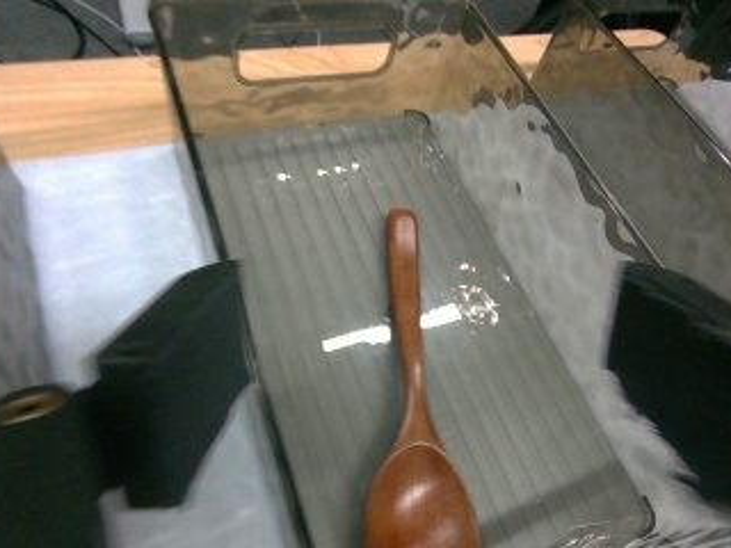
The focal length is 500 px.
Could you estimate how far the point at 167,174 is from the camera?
251 millimetres

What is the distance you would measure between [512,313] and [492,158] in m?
0.082

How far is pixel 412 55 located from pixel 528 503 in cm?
23.0

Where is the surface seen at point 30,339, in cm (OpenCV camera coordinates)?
(-11.7, 2.3, 17.7)

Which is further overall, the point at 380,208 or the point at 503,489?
the point at 380,208

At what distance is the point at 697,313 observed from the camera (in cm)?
7.3

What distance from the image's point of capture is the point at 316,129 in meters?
0.286

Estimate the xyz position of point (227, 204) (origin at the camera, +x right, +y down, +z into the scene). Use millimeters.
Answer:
(-68, -34, 248)

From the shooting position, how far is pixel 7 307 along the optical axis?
160mm

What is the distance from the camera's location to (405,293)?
230 mm

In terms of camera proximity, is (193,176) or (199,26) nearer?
(193,176)

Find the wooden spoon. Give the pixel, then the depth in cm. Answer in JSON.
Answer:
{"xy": [414, 423], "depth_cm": 19.5}

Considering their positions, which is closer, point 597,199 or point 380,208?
point 597,199

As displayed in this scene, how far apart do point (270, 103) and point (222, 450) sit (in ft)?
0.575

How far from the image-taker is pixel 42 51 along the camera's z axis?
1131 mm

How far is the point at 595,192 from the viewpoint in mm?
203

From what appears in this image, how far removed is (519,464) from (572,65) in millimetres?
239

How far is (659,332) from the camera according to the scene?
0.261 feet
